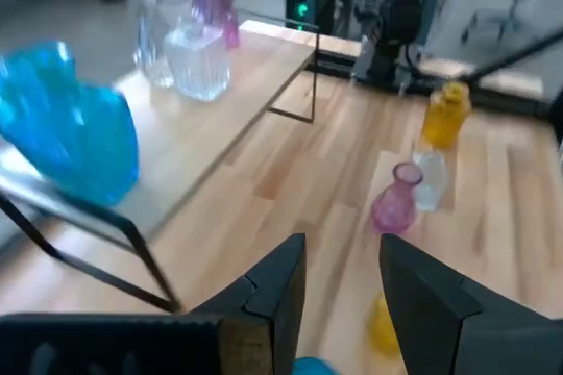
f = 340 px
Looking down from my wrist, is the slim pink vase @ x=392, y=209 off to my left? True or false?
false
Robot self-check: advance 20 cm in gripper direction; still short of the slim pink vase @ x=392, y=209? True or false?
true
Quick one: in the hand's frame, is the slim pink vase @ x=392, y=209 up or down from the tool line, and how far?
11.9 cm down
